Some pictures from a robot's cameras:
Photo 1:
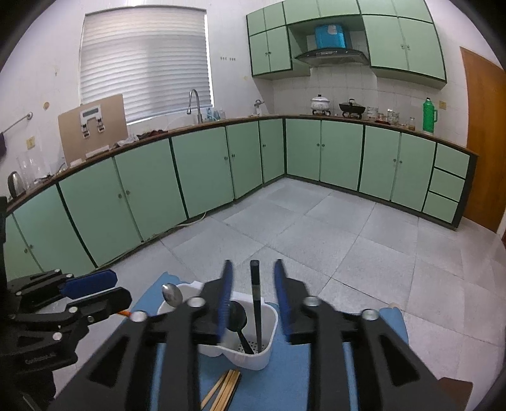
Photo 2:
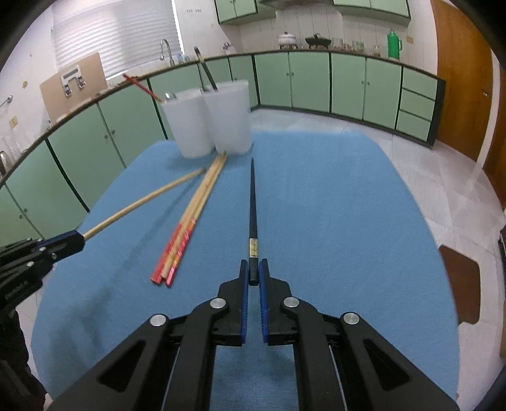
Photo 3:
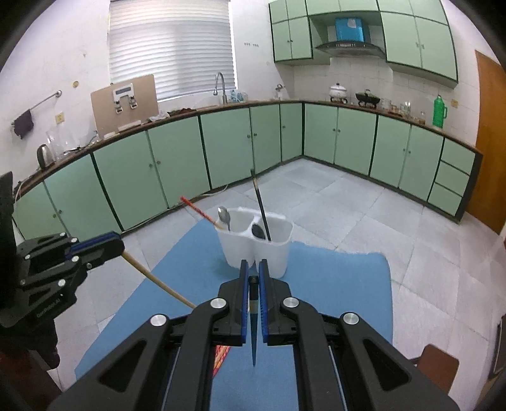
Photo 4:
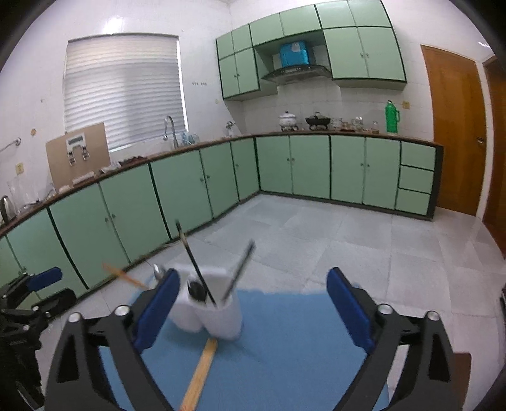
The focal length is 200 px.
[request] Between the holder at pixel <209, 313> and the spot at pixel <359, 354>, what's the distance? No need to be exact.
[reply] Around 0.3 m, point to point.
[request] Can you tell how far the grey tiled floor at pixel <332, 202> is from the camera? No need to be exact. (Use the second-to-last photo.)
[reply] Around 1.6 m.
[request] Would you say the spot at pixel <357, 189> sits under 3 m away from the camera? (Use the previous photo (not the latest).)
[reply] Yes
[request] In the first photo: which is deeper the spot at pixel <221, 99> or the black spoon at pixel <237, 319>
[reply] The spot at pixel <221, 99> is further away.
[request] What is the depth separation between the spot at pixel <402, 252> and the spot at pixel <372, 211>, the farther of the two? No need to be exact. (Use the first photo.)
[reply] The spot at pixel <372, 211> is 0.5 m farther back.
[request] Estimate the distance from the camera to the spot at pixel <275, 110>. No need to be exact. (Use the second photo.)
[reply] The camera is 2.2 m from the spot at pixel <275, 110>.
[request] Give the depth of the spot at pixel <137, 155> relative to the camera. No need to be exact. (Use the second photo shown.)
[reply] Somewhere near 1.3 m.
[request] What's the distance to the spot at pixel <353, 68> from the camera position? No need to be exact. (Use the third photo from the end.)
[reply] Close to 1.3 m.
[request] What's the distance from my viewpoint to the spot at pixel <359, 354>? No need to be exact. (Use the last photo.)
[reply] Approximately 0.2 m.
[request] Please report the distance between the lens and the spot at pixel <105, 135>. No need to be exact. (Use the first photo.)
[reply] Approximately 1.0 m.
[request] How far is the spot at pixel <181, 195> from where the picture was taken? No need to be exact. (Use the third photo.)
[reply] It's 1.6 m away.
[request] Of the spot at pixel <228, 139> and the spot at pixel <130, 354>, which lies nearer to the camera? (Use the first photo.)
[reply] Going with the spot at pixel <130, 354>.
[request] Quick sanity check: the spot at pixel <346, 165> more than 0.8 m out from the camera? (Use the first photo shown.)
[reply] Yes
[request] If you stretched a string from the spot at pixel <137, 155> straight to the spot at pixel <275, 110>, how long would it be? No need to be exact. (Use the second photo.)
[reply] Straight line: 1.7 m.
